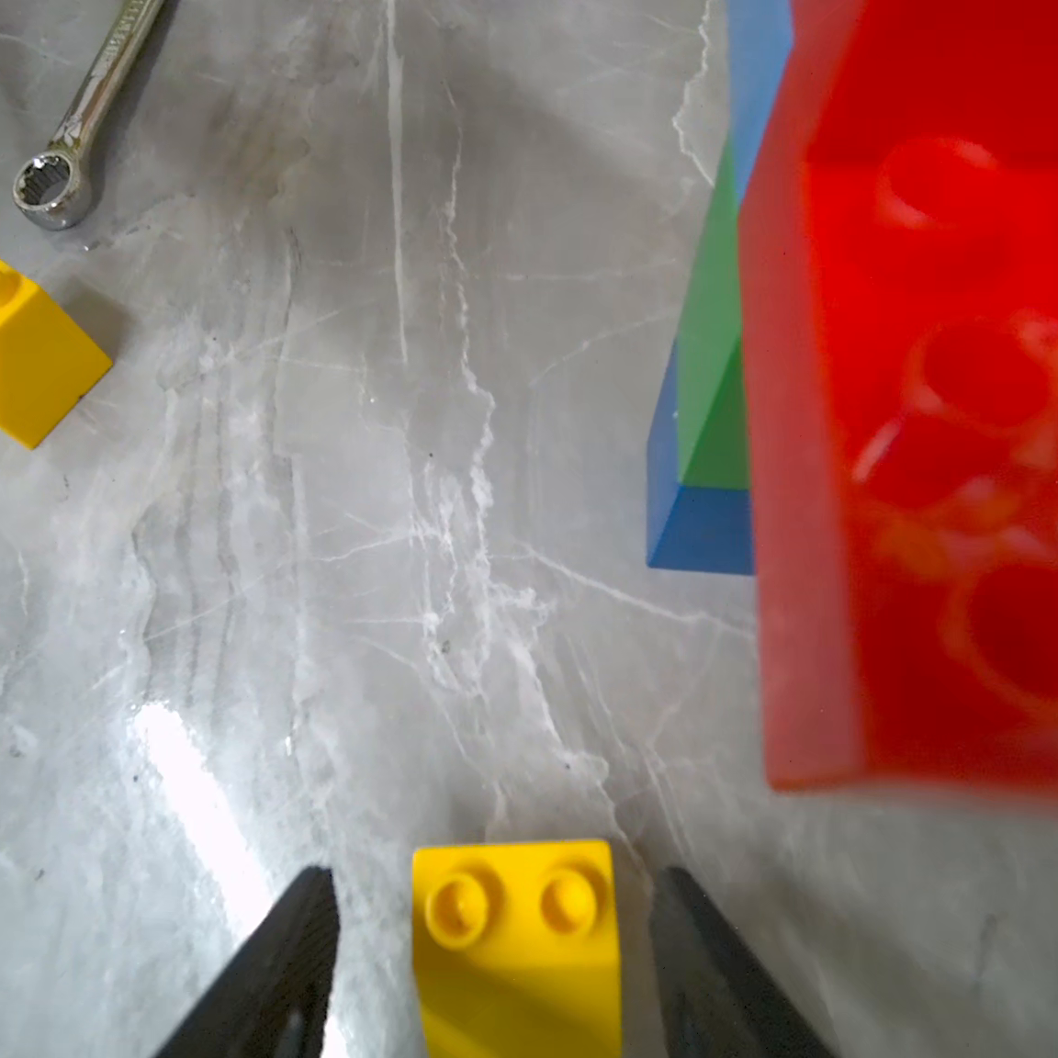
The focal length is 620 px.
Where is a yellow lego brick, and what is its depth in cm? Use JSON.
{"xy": [516, 908], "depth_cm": 9.5}
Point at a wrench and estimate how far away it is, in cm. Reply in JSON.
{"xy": [50, 193], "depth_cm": 20.1}
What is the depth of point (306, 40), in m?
0.223
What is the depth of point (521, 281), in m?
0.176
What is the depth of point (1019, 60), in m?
0.046
